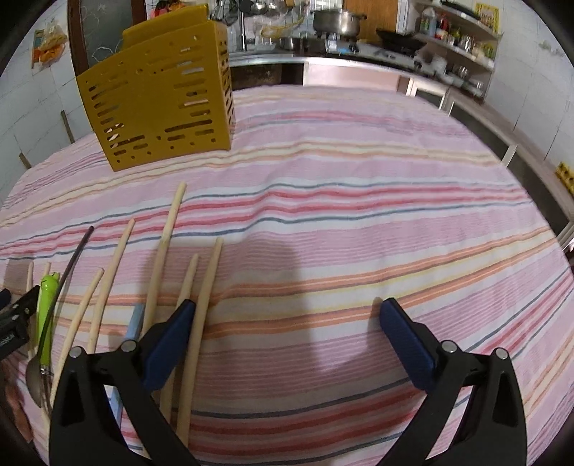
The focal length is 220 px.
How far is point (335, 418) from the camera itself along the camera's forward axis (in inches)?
2.93

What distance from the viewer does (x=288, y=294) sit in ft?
0.373

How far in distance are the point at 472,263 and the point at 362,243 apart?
92 millimetres

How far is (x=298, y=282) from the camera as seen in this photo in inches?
4.63

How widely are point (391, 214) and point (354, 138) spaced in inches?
4.31

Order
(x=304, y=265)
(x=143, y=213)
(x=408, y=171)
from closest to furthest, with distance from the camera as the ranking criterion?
1. (x=304, y=265)
2. (x=143, y=213)
3. (x=408, y=171)

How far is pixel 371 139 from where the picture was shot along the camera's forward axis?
0.699 feet

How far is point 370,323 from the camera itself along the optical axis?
0.339 feet

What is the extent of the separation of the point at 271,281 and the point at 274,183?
7.9 centimetres

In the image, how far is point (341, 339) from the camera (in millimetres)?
99

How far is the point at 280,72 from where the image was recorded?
31.88 inches

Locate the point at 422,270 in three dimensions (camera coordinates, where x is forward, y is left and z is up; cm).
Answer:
(12.0, -8.6, -2.2)

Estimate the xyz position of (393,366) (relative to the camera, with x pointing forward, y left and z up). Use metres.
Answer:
(0.088, -0.054, -0.067)

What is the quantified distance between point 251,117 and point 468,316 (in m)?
0.289

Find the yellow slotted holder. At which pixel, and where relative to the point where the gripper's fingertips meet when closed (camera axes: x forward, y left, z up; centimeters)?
(158, 104), offset (2.2, 12.0, 15.7)

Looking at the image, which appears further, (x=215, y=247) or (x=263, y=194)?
(x=263, y=194)

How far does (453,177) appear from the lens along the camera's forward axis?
0.180 meters

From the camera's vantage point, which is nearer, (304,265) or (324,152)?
(304,265)
